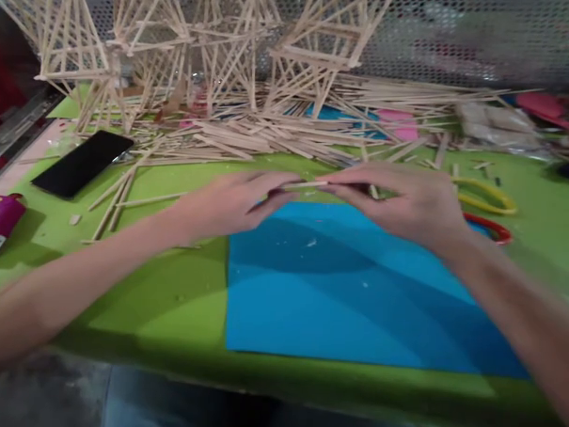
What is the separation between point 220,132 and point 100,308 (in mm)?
360

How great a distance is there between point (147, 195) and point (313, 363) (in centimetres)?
29.3

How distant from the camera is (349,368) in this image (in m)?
0.314

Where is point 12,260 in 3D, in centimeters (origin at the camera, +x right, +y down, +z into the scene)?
(-30.4, 7.8, 27.7)

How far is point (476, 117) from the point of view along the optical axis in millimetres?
590

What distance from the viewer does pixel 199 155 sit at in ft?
1.409

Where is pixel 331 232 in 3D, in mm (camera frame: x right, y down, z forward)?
(50, 27, 395)

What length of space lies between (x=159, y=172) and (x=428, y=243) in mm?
324

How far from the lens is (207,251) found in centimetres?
34.1

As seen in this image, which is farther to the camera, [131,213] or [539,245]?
[539,245]

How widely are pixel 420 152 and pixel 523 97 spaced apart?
0.289m

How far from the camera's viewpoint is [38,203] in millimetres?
325

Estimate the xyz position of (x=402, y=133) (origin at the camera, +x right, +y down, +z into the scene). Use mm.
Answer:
(182, -177, 545)

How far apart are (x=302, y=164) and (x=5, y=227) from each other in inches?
16.33

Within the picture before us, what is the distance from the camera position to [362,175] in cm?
29.2

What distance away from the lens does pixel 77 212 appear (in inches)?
13.02

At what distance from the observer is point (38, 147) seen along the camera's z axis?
382mm

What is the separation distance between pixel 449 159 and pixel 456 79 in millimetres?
286

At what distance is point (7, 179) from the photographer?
1.104ft
